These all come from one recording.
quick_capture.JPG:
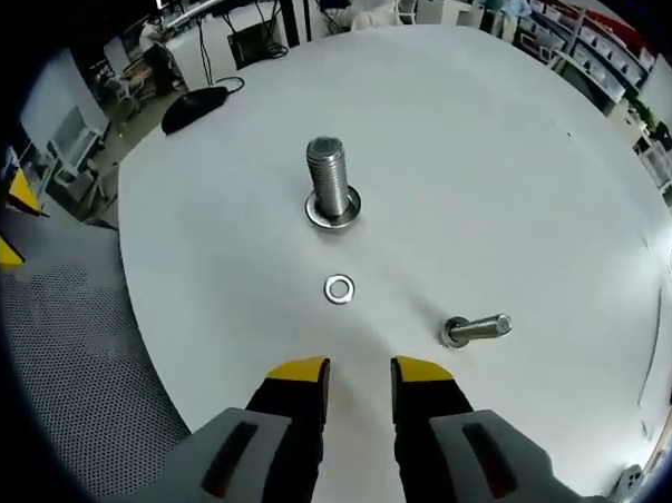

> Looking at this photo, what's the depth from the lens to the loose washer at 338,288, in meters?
Approx. 0.148 m
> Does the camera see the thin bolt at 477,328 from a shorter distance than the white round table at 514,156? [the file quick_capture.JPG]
Yes
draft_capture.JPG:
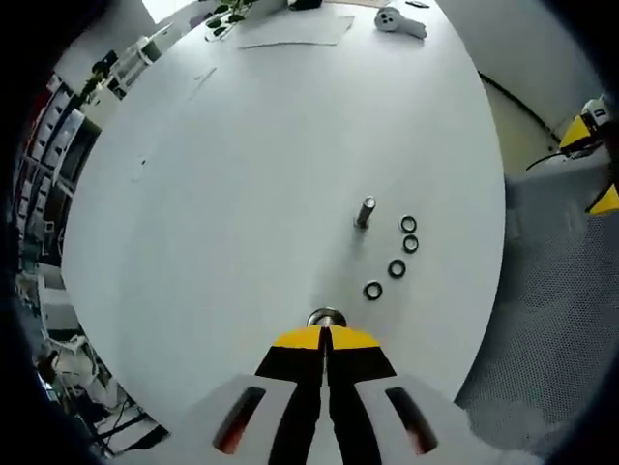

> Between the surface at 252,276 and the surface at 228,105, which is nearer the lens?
The surface at 252,276
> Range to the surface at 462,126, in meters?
Approx. 0.227 m
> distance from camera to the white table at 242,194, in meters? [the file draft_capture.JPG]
Approx. 0.226 m
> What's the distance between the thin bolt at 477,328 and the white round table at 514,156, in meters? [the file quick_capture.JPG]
Approx. 0.211 m
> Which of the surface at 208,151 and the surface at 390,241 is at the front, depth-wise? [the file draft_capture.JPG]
The surface at 390,241
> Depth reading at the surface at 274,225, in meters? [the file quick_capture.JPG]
Approx. 0.171 m
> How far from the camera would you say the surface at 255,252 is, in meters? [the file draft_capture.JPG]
Approx. 0.213 m
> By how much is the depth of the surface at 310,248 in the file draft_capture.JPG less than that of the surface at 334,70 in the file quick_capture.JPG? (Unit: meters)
0.058 m
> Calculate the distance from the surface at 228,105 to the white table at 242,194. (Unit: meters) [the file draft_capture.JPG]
Approx. 0.178 m
